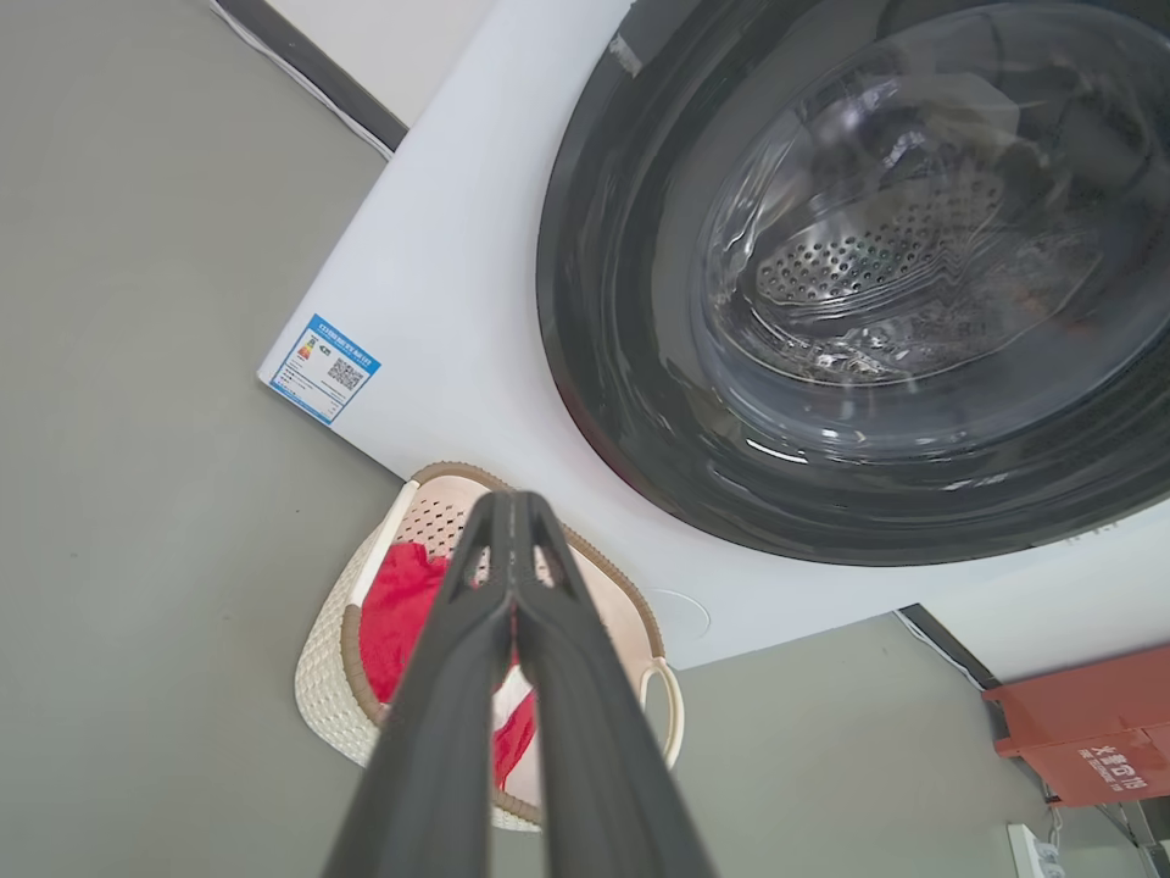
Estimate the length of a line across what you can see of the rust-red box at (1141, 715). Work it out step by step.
Actual size ≈ 27.8 cm
Opposite edges: (1129, 653), (1157, 797)
Apparent size = √((1157 - 1129)² + (797 - 653)²) = 147 px
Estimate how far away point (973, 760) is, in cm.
105.5
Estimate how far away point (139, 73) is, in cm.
66.4
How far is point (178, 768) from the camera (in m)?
0.389
